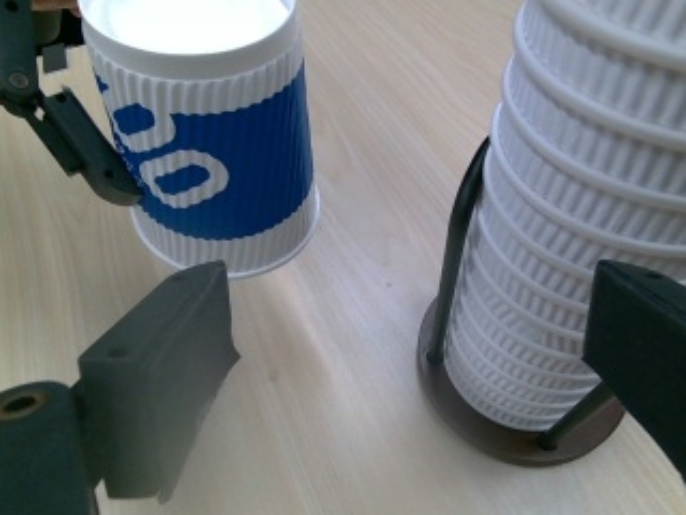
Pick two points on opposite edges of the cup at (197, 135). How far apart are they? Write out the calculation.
Real size ≈ 6.0 cm
Endpoints: (116, 144), (308, 123)
Size in the image = sqrt((308 - 116)^2 + (144 - 123)^2) = 193 px
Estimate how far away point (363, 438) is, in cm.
22.8
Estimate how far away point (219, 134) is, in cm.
13.3
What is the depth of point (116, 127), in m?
0.139
